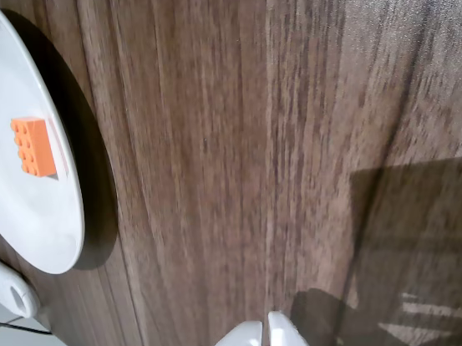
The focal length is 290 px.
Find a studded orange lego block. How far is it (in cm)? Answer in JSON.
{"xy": [31, 139], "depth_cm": 15.2}
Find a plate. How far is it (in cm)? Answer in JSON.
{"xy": [37, 212], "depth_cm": 19.9}
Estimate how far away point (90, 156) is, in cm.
16.1
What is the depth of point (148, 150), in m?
0.134
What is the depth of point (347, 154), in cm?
8.6
